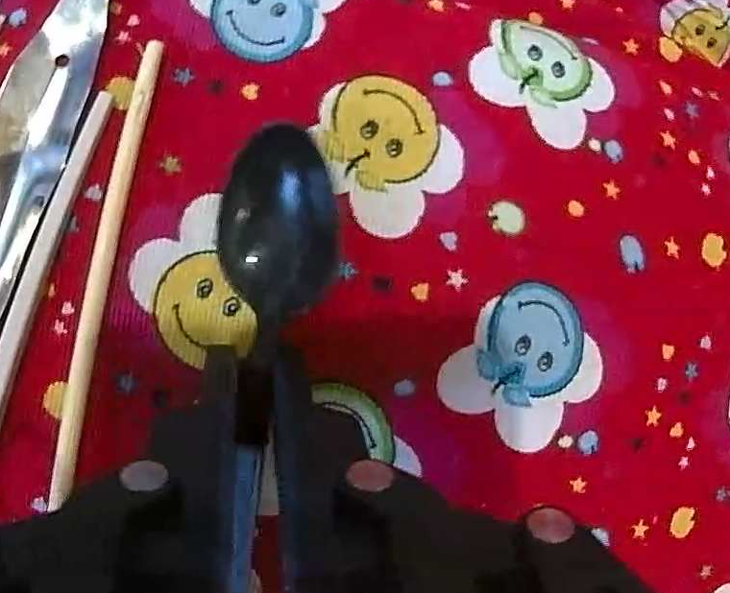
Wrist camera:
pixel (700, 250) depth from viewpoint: 0.146m.
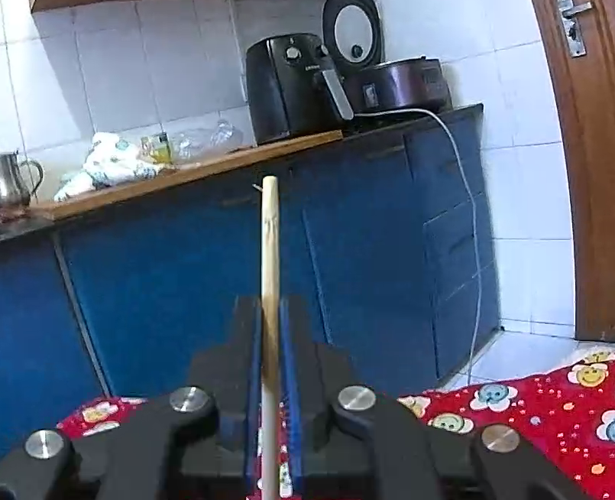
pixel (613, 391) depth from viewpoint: 0.306m.
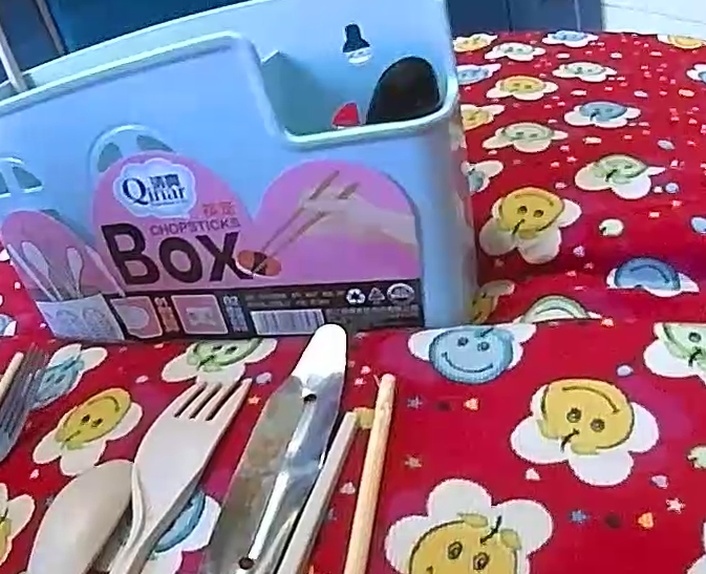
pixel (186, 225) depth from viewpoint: 0.209m.
